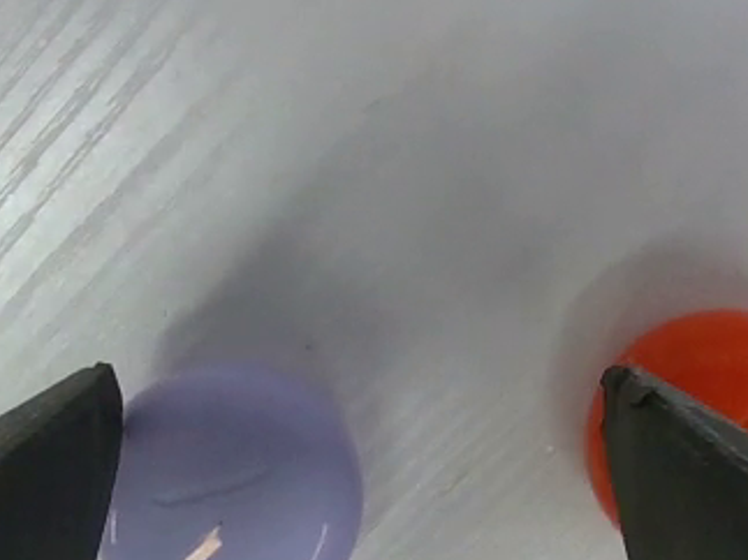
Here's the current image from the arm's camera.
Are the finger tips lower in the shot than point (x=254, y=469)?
no
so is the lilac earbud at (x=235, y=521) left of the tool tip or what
yes
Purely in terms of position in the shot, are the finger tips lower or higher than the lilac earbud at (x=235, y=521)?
higher
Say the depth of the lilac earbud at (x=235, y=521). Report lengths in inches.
6.1 inches
